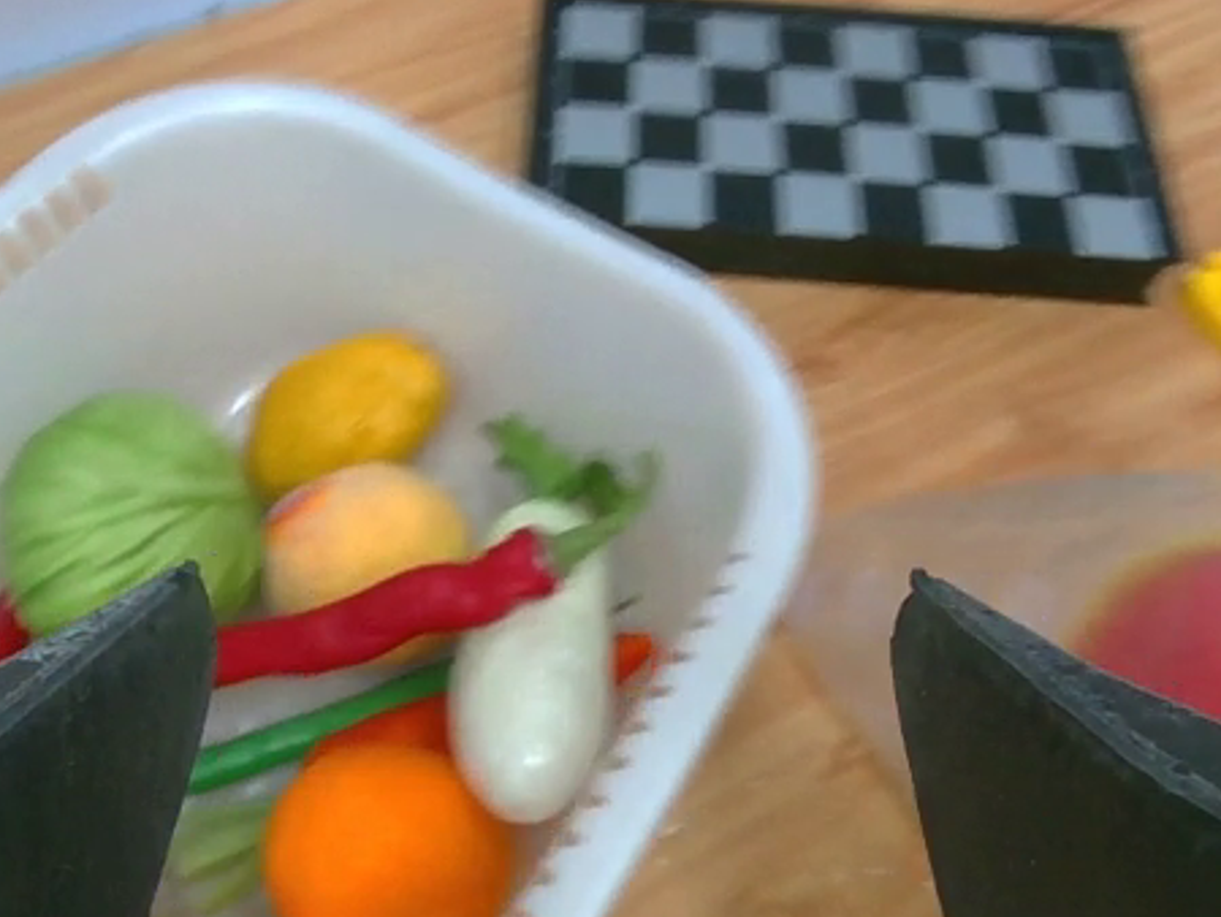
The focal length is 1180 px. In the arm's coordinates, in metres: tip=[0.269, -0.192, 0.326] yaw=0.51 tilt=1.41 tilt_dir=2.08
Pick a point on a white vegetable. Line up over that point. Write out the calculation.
White vegetable: at (533, 679)
Where the gripper would land: (537, 866)
Error right in the image ≈ -0.002 m
Error up in the image ≈ 0.069 m
Image right, in the arm's axes = (cos(yaw), sin(yaw)) = (cos(0.51), sin(0.51)) = (0.873, 0.488)
Image up, in the arm's axes = (-sin(yaw), cos(yaw)) = (-0.488, 0.873)
Move = error right · image right + error up · image up = -0.002 · (0.873, 0.488) + 0.069 · (-0.488, 0.873) = (-0.035, 0.059) m
New position = tip + move = (0.269, -0.192) + (-0.035, 0.059) = (0.234, -0.133) m
Distance to move = √((-0.035)² + 0.059²) = 0.069 m
Lined up before moving (within 0.02 m)? 0.069 ≥ 0.02, so no
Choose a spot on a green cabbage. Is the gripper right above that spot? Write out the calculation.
Green cabbage: at (112, 503)
Where the gripper would land: (537, 866)
Error right in the image ≈ -0.146 m
Error up in the image ≈ 0.125 m
Image right, in the arm's axes = (cos(yaw), sin(yaw)) = (cos(0.51), sin(0.51)) = (0.873, 0.488)
Image up, in the arm's axes = (-sin(yaw), cos(yaw)) = (-0.488, 0.873)
Move = error right · image right + error up · image up = -0.146 · (0.873, 0.488) + 0.125 · (-0.488, 0.873) = (-0.188, 0.038) m
New position = tip + move = (0.269, -0.192) + (-0.188, 0.038) = (0.081, -0.154) m
Distance to move = √((-0.188)² + 0.038²) = 0.192 m
Lined up (within 0.02 m)? 0.192 ≥ 0.02, so no
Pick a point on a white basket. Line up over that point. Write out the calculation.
White basket: at (288, 137)
Where the gripper would land: (537, 866)
Error right in the image ≈ -0.094 m
Error up in the image ≈ 0.254 m
Image right, in the arm's axes = (cos(yaw), sin(yaw)) = (cos(0.51), sin(0.51)) = (0.873, 0.488)
Image up, in the arm's axes = (-sin(yaw), cos(yaw)) = (-0.488, 0.873)
Move = error right · image right + error up · image up = -0.094 · (0.873, 0.488) + 0.254 · (-0.488, 0.873) = (-0.206, 0.176) m
New position = tip + move = (0.269, -0.192) + (-0.206, 0.176) = (0.063, -0.016) m
Distance to move = √((-0.206)² + 0.176²) = 0.271 m
Lined up before moving (within 0.02 m)? 0.271 ≥ 0.02, so no
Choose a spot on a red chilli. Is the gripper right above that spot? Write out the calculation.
Red chilli: at (383, 609)
Where the gripper would land: (537, 866)
Error right in the image ≈ -0.052 m
Error up in the image ≈ 0.093 m
Image right, in the arm's axes = (cos(yaw), sin(yaw)) = (cos(0.51), sin(0.51)) = (0.873, 0.488)
Image up, in the arm's axes = (-sin(yaw), cos(yaw)) = (-0.488, 0.873)
Move = error right · image right + error up · image up = -0.052 · (0.873, 0.488) + 0.093 · (-0.488, 0.873) = (-0.091, 0.056) m
New position = tip + move = (0.269, -0.192) + (-0.091, 0.056) = (0.178, -0.136) m
Distance to move = √((-0.091)² + 0.056²) = 0.107 m
Lined up (within 0.02 m)? 0.107 ≥ 0.02, so no
